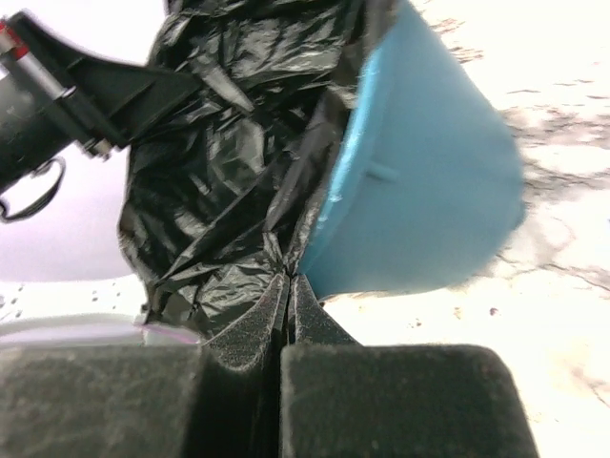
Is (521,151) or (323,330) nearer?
(323,330)

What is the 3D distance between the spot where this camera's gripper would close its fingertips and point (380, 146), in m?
0.066

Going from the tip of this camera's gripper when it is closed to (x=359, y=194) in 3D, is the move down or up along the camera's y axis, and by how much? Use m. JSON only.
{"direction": "up", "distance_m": 0.035}

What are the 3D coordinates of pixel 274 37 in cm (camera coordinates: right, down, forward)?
(-2.4, -13.9, 26.7)

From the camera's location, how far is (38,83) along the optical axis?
0.243 metres

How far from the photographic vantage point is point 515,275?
0.341m

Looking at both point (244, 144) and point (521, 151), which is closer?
point (244, 144)

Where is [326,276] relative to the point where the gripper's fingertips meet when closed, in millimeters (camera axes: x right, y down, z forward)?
(14, 1, 20)

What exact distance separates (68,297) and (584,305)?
58.4cm

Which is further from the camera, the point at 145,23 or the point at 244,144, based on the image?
the point at 145,23

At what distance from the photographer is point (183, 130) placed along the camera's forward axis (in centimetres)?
30.8

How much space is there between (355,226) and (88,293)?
48.3cm

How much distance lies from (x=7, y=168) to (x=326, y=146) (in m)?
0.233

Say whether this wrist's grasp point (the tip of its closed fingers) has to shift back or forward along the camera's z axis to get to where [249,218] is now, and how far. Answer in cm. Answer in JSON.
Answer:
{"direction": "forward", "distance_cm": 10.1}

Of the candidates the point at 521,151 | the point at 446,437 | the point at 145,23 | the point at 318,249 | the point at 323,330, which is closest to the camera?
the point at 446,437

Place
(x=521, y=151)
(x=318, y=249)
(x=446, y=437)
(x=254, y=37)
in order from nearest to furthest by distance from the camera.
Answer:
(x=446, y=437), (x=318, y=249), (x=254, y=37), (x=521, y=151)

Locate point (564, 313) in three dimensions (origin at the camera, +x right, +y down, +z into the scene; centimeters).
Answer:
(21.5, 6.8, 30.9)

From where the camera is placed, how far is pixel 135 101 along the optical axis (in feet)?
0.938

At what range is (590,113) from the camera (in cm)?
31.5

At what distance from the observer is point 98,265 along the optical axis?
0.796m

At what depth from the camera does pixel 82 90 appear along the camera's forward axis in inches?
10.29

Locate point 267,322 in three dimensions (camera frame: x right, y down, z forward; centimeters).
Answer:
(-1.0, 2.3, 9.3)

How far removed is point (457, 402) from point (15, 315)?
1.895 feet

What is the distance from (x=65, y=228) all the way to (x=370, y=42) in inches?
30.79

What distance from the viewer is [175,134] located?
30.8cm

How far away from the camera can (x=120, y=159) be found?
0.751m

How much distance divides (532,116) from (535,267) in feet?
0.464
